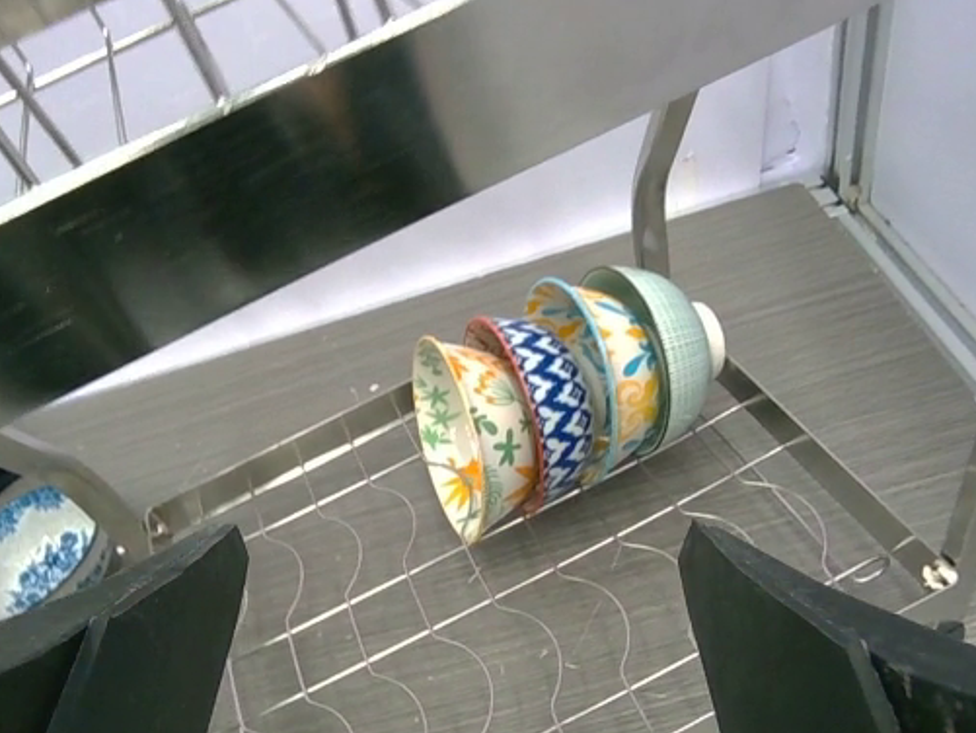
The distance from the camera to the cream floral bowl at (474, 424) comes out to 40cm.
